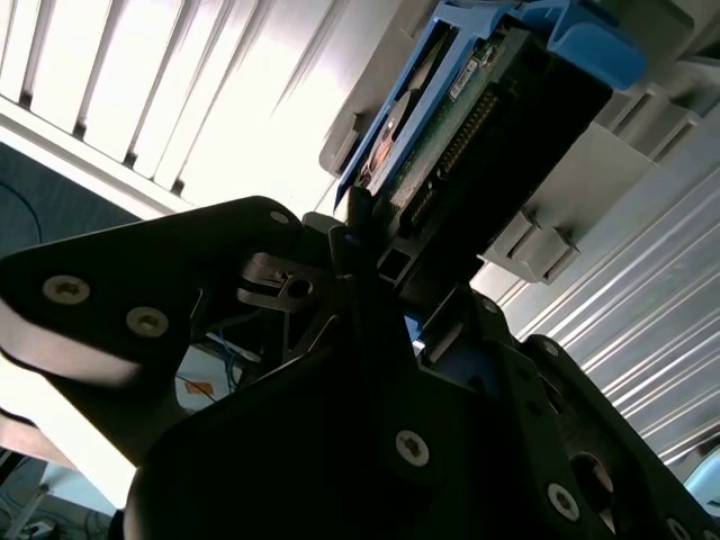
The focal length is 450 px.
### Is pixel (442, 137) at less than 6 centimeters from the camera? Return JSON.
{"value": false}

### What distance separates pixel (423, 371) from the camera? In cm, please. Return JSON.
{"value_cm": 8.7}

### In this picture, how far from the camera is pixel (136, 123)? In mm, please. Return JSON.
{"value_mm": 325}

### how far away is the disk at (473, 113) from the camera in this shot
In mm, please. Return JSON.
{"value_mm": 114}

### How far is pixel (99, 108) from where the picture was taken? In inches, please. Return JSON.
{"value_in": 12.6}

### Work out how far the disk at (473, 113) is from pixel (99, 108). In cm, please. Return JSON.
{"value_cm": 30.9}

